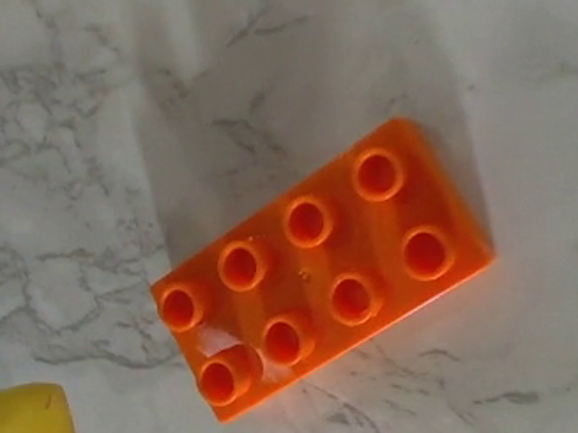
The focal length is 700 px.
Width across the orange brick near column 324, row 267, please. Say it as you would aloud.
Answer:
three centimetres
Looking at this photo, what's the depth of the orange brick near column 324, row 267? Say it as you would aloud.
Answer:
thirteen centimetres
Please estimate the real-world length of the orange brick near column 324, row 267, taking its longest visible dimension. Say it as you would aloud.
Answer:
six centimetres
